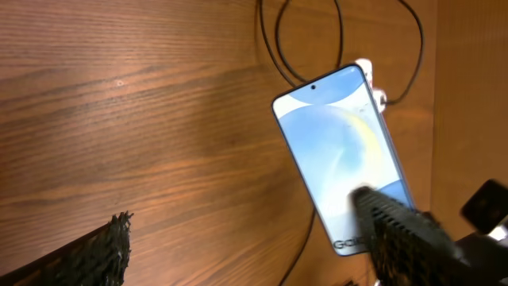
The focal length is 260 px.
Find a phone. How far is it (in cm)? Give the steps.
Location: (329, 117)
Endpoints: (304, 181), (391, 142)
Size in pixels = √((391 − 304)² + (181 − 142)²) = 95 px
Actual size ≈ 7.3 cm
Depth = focal length × actual size ÷ size in pixels = 260 × 7.3 ÷ 95 = 20.0 cm
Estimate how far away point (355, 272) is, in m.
0.602
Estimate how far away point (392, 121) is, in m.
0.627
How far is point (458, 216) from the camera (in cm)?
76.9
